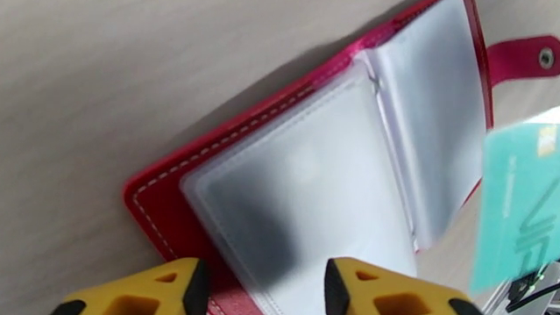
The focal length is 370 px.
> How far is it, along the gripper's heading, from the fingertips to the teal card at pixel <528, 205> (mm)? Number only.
16
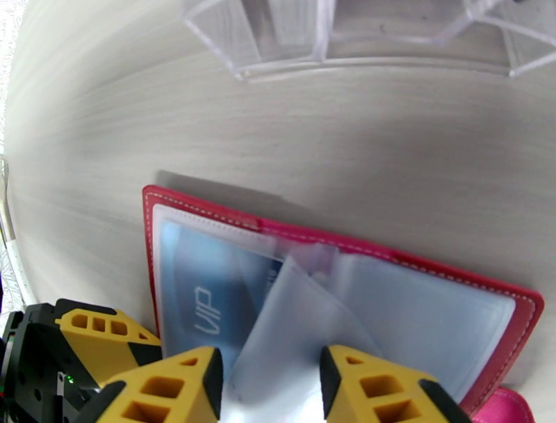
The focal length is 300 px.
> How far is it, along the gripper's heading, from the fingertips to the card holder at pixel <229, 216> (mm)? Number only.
30
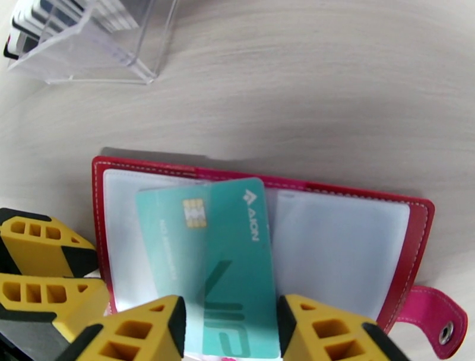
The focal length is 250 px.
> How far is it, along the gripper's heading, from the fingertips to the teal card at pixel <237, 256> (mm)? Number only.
8
